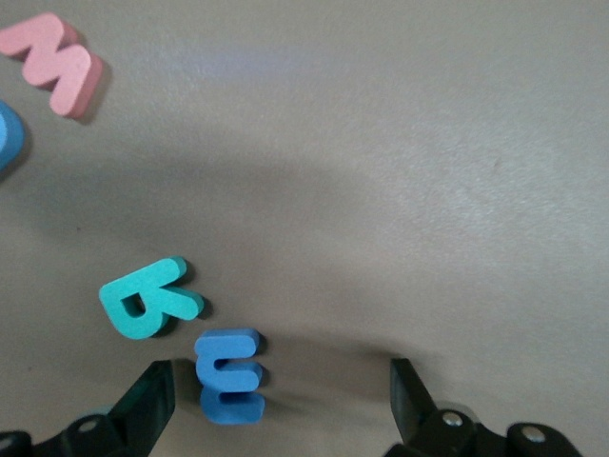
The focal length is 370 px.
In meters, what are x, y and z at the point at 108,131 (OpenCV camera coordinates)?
(-0.076, -0.038, 0.140)

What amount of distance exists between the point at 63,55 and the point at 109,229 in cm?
6.5

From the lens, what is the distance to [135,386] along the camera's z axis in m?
0.126

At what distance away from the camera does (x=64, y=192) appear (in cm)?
14.4

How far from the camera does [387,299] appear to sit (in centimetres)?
14.2

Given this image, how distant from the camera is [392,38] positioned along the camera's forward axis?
0.132m

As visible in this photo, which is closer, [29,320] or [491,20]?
[491,20]

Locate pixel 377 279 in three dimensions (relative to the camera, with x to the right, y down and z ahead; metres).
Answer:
(0.027, 0.019, 0.142)

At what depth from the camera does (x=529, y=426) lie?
9.7 centimetres

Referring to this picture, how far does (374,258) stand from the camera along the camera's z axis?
0.141 meters

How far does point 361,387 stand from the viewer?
147 millimetres

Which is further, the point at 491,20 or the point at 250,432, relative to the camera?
the point at 250,432

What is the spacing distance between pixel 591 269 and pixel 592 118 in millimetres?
56

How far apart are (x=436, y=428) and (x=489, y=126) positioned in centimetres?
10.3

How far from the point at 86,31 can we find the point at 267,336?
0.135m

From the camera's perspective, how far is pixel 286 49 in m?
0.134

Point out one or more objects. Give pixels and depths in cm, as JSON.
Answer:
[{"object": "teal letter", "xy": [148, 298], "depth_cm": 13.9}, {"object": "blue letter", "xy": [229, 376], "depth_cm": 14.1}]
